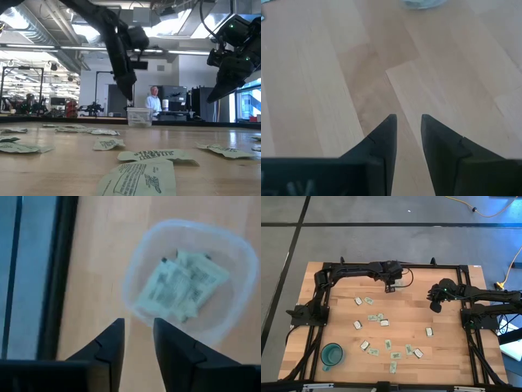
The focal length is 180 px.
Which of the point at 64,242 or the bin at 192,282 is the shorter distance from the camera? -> bin at 192,282
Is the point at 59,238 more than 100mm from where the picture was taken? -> Yes.
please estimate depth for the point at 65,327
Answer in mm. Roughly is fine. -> 229
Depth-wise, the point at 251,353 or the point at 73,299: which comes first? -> point at 251,353
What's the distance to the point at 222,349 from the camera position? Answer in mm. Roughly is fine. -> 174
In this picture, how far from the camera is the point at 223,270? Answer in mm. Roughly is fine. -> 175
